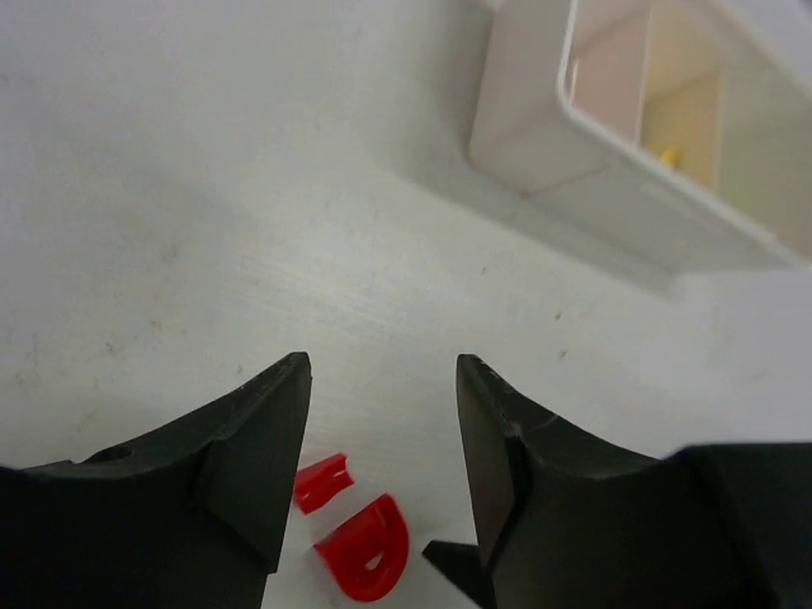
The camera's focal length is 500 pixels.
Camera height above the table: 25.3 cm
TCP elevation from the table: 11.9 cm
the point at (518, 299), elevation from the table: 0.0 cm
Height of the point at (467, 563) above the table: 3.5 cm
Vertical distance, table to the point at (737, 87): 6.5 cm
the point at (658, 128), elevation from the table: 1.9 cm
